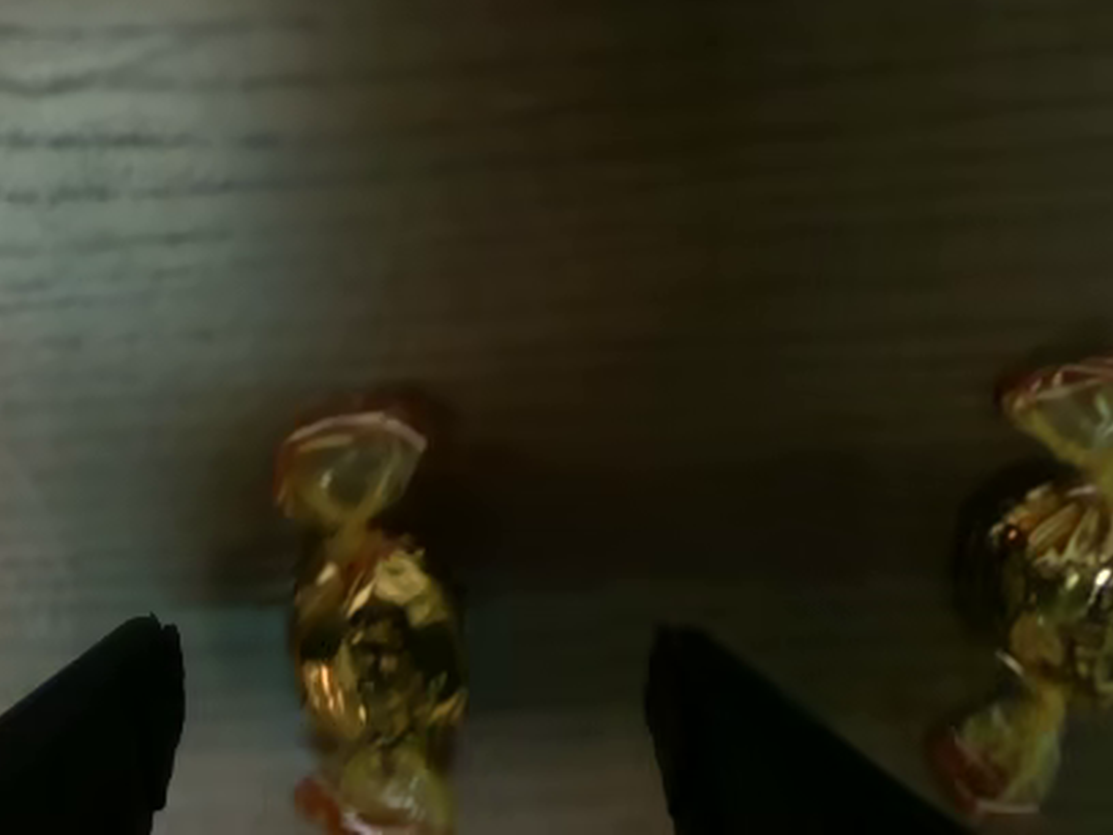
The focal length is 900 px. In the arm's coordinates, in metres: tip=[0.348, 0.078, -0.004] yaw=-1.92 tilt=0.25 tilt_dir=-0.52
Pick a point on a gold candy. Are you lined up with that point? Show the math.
Gold candy: pixel (372, 631)
Spot straight below the gripper: (429, 626)
Offset right in the picture ≈ -0.006 m
Offset up in the picture ≈ 0.002 m
Picture right, in the arm's axes = (cos(yaw), sin(yaw)) = (cos(-1.92), sin(-1.92)) = (-0.342, -0.940)
Picture up, in the arm's axes = (-sin(yaw), cos(yaw)) = (0.940, -0.342)
Move = offset right × picture right + offset up × picture up = -0.006 × (-0.342, -0.940) + 0.002 × (0.940, -0.342) = (0.004, 0.005) m
Target = tip + move = (0.348, 0.078) + (0.004, 0.005) = (0.352, 0.083) m
Distance to move = √(0.004² + 0.005²) = 0.006 m
Lined up (within 0.02 m)? 0.006 < 0.02, so yes
